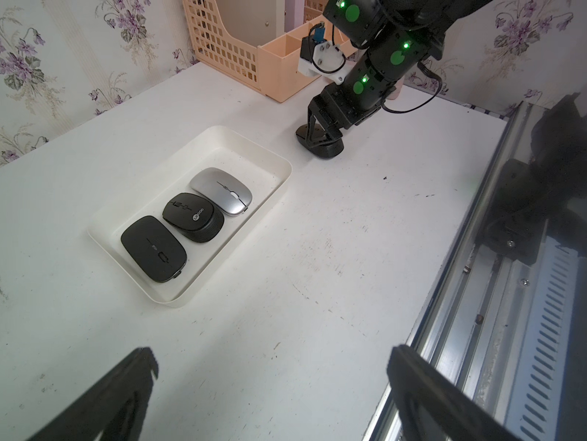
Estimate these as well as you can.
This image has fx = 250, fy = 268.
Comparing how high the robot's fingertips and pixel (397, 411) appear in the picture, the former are higher.
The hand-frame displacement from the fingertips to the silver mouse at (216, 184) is 9.8 centimetres to the left, 5.7 centimetres down and 34.3 centimetres forward.
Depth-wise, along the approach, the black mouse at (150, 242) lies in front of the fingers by 23.0 centimetres.
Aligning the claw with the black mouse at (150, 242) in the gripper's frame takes 17.1 centimetres to the left and 9.7 centimetres down.
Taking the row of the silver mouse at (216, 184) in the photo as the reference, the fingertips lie below it.
